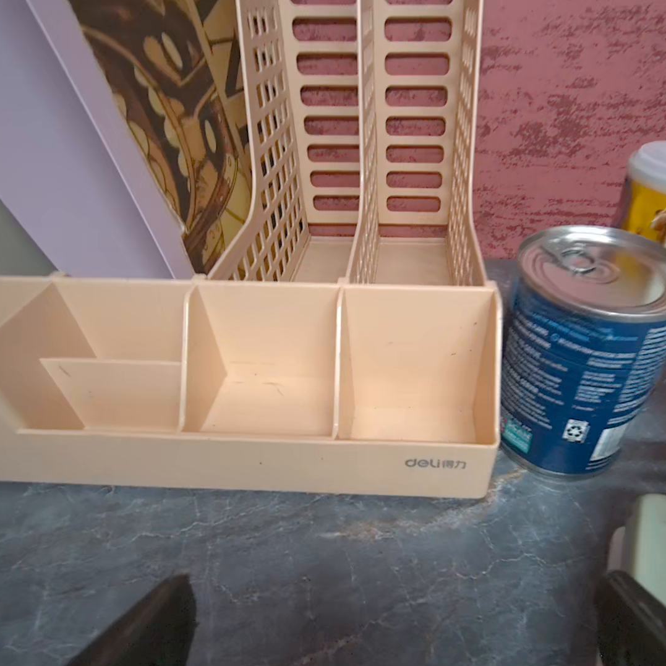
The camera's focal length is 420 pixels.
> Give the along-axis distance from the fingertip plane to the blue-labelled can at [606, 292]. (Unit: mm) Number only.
126
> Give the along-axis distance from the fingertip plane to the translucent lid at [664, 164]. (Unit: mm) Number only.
175
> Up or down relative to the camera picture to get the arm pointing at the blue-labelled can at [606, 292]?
up
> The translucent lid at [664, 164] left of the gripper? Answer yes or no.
No
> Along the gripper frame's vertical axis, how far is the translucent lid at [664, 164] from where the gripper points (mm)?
up 75
